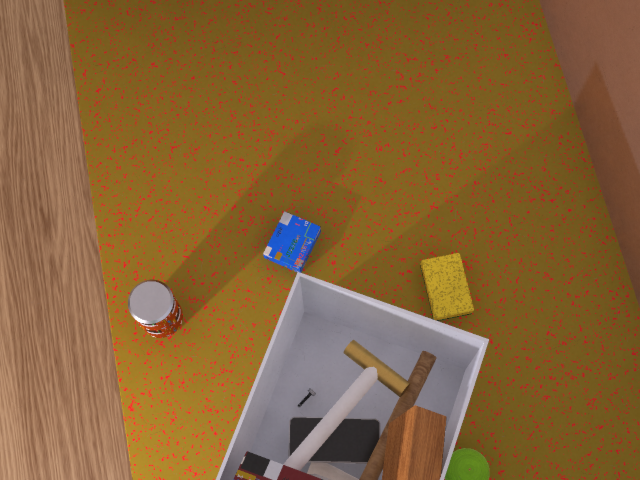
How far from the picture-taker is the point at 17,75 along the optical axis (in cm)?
259.4

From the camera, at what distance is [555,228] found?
169.5 cm

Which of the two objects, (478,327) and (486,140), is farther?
(486,140)

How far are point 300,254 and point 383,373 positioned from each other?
29.6 cm

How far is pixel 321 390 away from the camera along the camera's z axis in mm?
1608

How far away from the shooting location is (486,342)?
140.9cm

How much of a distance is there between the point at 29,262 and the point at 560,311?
1384 mm

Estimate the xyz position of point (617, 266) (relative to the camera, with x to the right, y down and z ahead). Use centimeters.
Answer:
(51.6, 4.6, 167.1)

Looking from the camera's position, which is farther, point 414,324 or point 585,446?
point 585,446

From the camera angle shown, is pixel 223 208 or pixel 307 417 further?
pixel 223 208

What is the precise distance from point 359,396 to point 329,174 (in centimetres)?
45.7

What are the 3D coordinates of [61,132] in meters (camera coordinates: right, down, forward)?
(-0.681, -0.283, 2.538)

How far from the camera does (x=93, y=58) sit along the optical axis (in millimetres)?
1816

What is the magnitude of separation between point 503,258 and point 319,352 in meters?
0.36

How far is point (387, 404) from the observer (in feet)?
5.25

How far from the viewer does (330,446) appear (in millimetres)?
1513

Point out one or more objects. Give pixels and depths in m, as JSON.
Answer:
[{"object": "phone", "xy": [342, 443], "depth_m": 1.516}, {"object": "box", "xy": [292, 242], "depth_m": 1.666}]

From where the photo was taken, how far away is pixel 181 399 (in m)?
1.61
